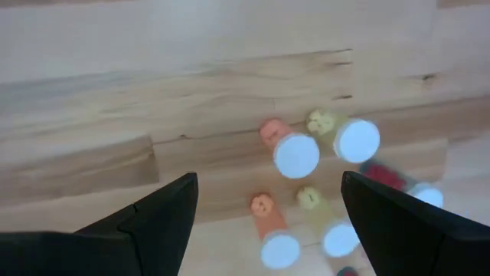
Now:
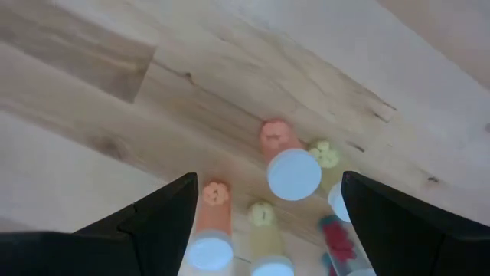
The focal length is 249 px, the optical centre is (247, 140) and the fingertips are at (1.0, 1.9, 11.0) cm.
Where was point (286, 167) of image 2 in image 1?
[286, 154]
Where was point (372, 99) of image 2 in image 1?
[325, 55]
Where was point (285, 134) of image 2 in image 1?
[280, 127]
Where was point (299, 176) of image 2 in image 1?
[300, 154]
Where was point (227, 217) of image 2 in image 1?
[279, 217]
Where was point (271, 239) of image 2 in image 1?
[323, 212]
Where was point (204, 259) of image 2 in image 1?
[276, 258]
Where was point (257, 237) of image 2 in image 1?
[313, 217]
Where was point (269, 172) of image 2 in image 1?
[277, 164]
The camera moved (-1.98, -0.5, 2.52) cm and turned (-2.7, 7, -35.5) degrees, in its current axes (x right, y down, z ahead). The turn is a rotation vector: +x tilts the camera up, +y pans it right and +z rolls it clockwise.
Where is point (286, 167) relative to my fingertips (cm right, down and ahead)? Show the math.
Same point in image 1: (286, 154)
Lens distortion: small
Corrected for the turn = (286, 154) rotated by (2.7, -7, 35.5) degrees = (245, 154)
Shift in x = 245 - 286 = -41 px
Pixels from centre = 245 - 247 = -2 px
Depth = (focal length * move right - pixels from centre * move ahead) / shift = (249 * (-1.98) - (-2) * 2.52) / (-41) = (-493.02 - (-5.04)) / (-41) = -487.98 / (-41) = 11.9 cm
Right of the camera = (x - centre x) * depth / focal length = (286 - 247) * 11.9 / 249 = 1.9 cm
Down from the camera = (y - centre y) * depth / focal length = (167 - 140) * 11.9 / 249 = 1.3 cm
Offset = (right, down, depth) - fingertips = (1.9, 1.3, 11.9) - (1.0, 1.9, 11.0) = (0.9, -0.6, 0.9) cm
Is that point where the fingertips would close? maybe
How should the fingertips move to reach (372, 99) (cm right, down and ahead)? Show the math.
Same point in image 1: (325, 55)
Lens distortion: small
Corrected for the turn = (325, 55) rotated by (2.7, -7, 35.5) degrees = (332, 97)
Shift in x = 332 - 372 = -40 px
Pixels from centre = 332 - 247 = 85 px
Depth = (focal length * move right - pixels from centre * move ahead) / shift = (249 * (-1.98) - 85 * 2.52) / (-40) = (-493.02 - 214.2) / (-40) = -707.22 / (-40) = 17.7 cm
Right of the camera = (x - centre x) * depth / focal length = (372 - 247) * 17.7 / 249 = 8.9 cm
Down from the camera = (y - centre y) * depth / focal length = (99 - 140) * 17.7 / 249 = -2.9 cm
Offset = (right, down, depth) - fingertips = (8.9, -2.9, 17.7) - (1.0, 1.9, 11.0) = (7.9, -4.8, 6.7) cm
Is that point where the fingertips would close? no
